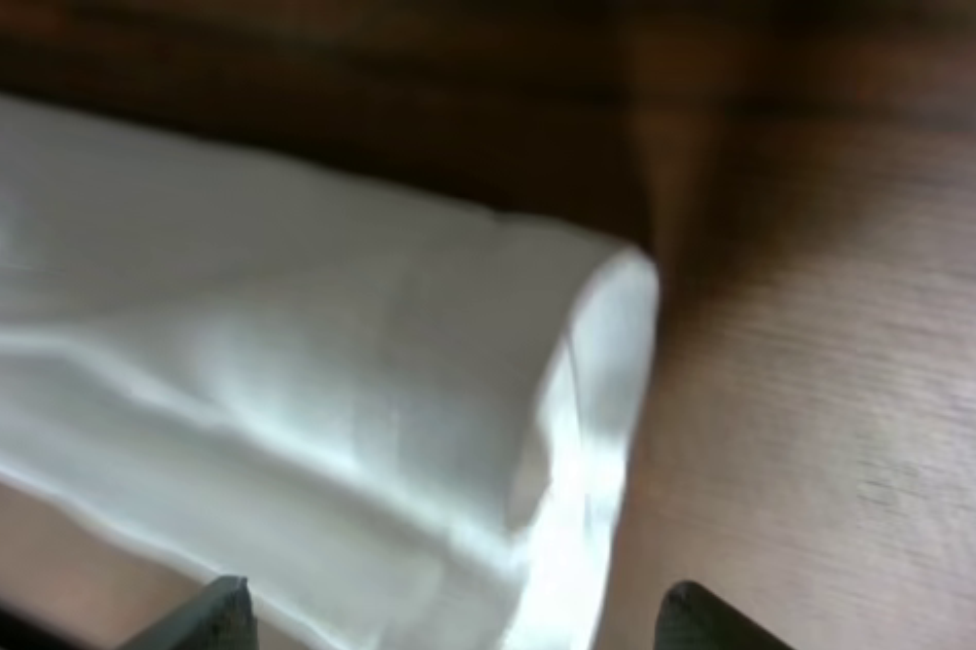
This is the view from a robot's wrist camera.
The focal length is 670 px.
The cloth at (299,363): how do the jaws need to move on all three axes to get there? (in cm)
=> left: 2.3 / up: 3.0 / forward: 1.9
